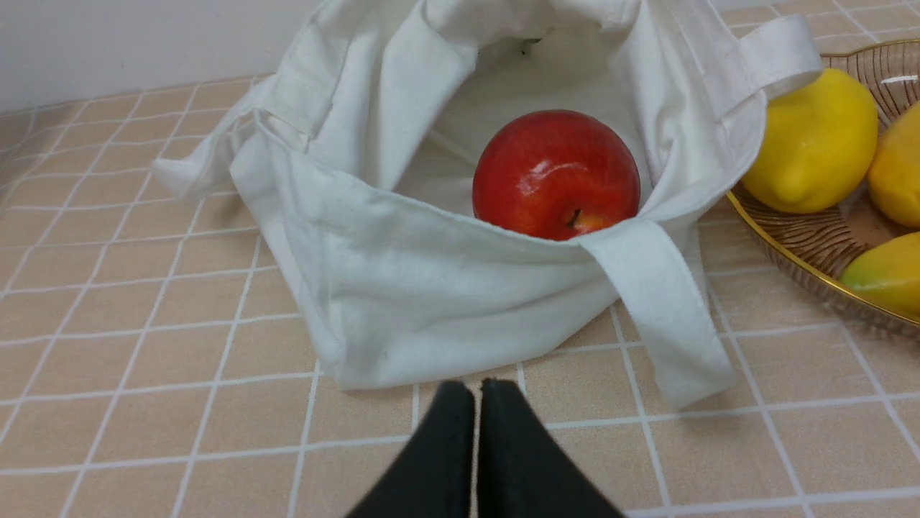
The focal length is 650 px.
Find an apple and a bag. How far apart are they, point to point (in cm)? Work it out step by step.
Apple: at (555, 174), depth ≈ 28.0 cm
Bag: at (403, 280), depth ≈ 23.2 cm
Offset in the image plane ≈ 7.6 cm
Depth offset = 28.0 − 23.2 = 4.8 cm
Distance = √(offset in the image plane² + depth offset²) = √(7.6² + 4.8²) = 9.0 cm
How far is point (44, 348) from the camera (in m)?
0.322
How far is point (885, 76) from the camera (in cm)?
37.5
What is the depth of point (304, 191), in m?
0.222
